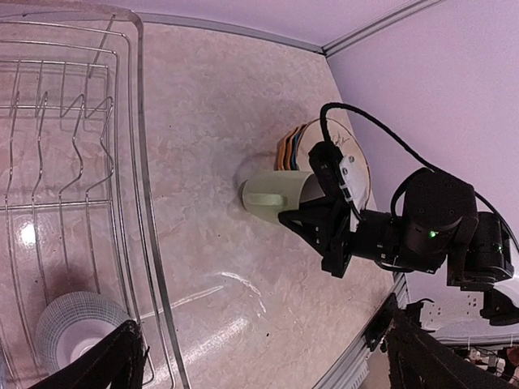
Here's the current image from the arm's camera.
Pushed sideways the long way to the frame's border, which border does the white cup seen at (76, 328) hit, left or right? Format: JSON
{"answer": "right"}
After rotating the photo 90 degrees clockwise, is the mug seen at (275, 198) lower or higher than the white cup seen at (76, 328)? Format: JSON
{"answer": "lower"}
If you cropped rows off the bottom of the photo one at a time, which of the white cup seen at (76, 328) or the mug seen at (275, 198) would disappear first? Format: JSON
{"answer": "the white cup"}
